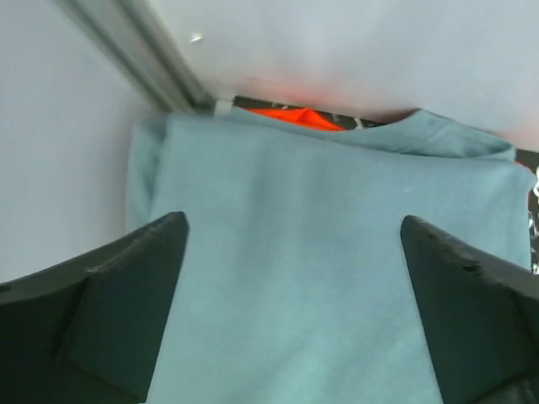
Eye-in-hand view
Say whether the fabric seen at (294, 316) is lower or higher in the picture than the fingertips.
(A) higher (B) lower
(B) lower
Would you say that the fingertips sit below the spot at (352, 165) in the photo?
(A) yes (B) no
(A) yes
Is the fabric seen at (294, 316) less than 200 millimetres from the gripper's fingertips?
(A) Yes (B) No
(A) Yes
